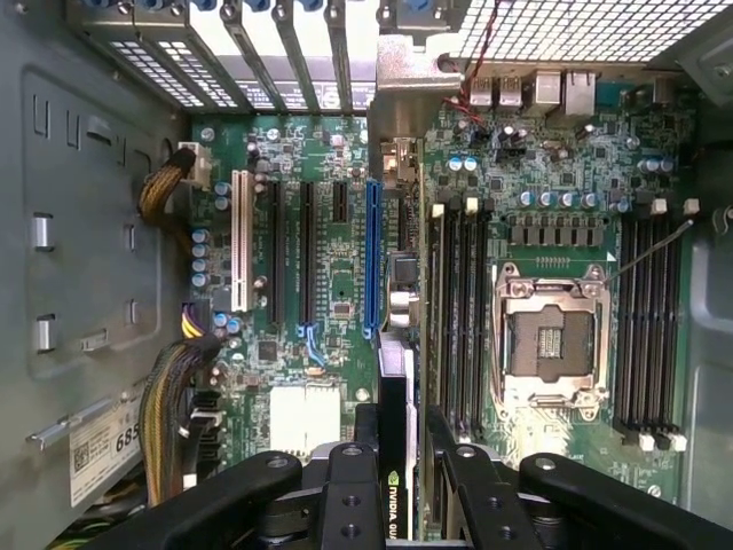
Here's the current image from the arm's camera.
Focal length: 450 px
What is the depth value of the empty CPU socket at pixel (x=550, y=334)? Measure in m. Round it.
It's roughly 0.29m from the lens.

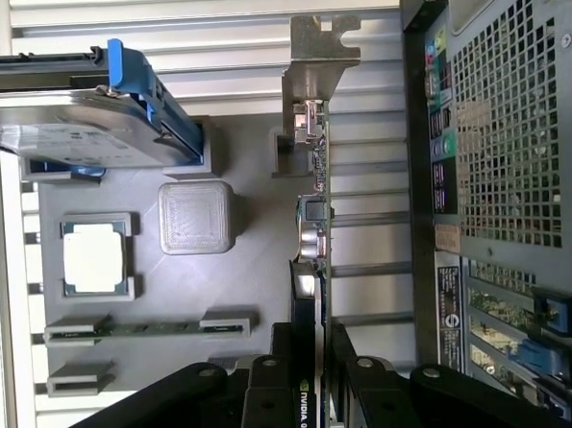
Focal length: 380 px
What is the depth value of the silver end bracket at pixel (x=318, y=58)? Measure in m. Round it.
It's roughly 0.13m from the lens.

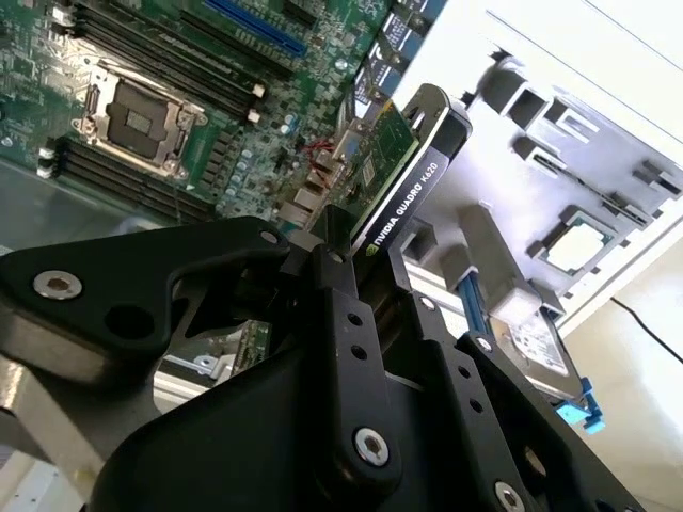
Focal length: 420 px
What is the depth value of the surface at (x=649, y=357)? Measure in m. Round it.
It's roughly 1.75m from the lens.

